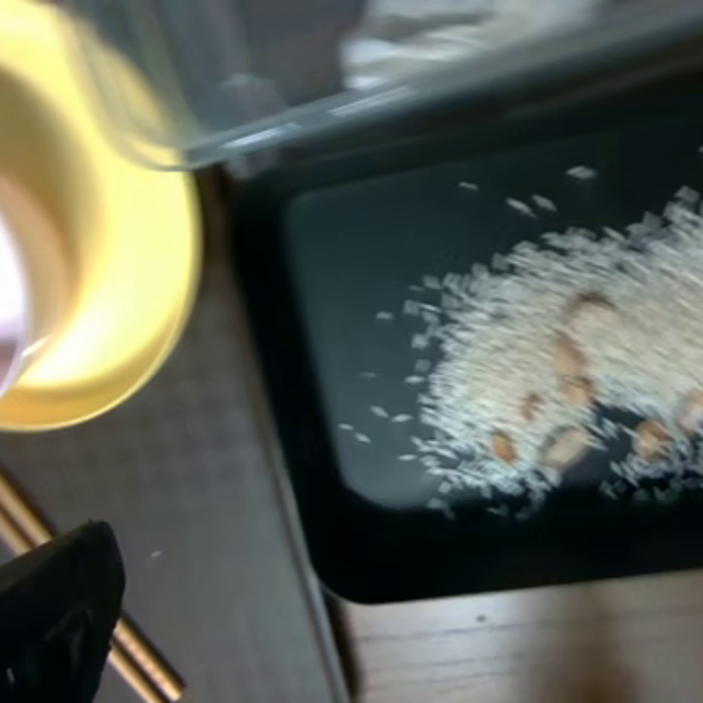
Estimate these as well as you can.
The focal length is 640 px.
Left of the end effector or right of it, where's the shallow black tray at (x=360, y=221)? Pretty sure it's left.
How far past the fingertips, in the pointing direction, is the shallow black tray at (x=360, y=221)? I'd say 19.9 centimetres.
